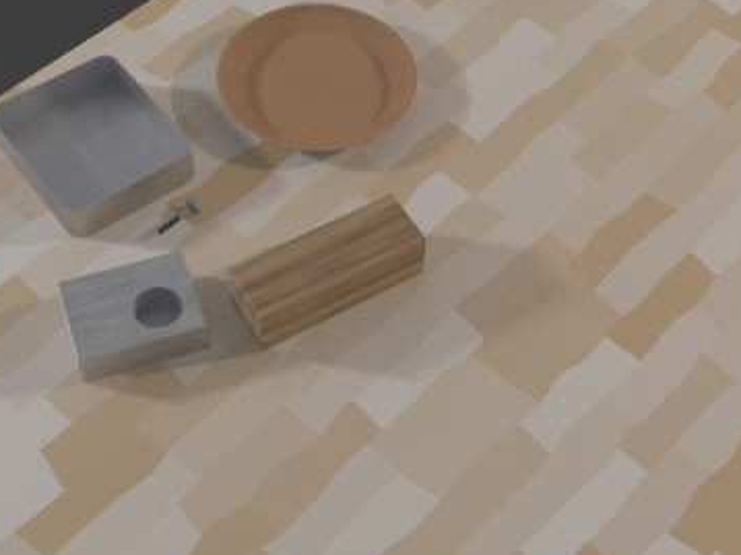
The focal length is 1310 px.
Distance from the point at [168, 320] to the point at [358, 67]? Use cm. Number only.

28.8

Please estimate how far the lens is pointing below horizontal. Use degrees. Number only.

56

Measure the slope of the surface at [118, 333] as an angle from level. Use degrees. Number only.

0

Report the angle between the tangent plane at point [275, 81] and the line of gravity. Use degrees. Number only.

90

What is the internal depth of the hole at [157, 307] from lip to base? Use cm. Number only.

2.3

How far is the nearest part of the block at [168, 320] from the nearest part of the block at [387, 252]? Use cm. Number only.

2.4

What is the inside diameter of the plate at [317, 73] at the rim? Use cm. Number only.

15.7

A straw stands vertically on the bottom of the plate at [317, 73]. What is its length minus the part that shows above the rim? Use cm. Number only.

1.4

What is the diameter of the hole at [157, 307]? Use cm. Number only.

3.4

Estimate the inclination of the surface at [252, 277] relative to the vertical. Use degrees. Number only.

90

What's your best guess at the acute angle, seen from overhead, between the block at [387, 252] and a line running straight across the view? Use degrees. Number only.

31

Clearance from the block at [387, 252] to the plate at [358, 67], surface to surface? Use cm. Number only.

7.2

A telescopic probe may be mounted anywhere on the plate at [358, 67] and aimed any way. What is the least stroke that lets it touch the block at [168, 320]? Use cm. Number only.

12.7

